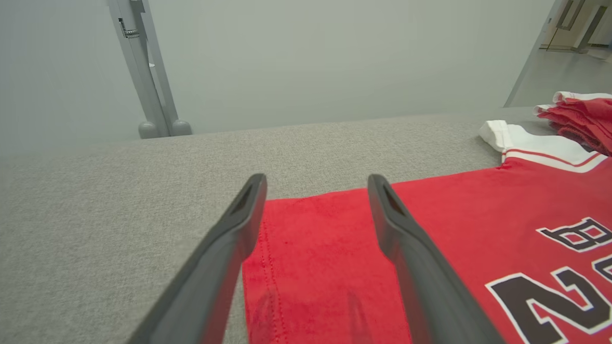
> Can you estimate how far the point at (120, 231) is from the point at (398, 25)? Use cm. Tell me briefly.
The Euclidean distance from the point at (398, 25) to the point at (120, 231) measures 61 centimetres.
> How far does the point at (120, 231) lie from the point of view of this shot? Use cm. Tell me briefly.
The point at (120, 231) appears at a camera distance of 18 centimetres.
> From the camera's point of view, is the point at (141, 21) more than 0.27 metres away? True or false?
true
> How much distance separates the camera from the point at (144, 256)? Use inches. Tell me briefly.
The point at (144, 256) is at a depth of 6 inches.
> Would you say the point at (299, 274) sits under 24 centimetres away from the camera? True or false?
true
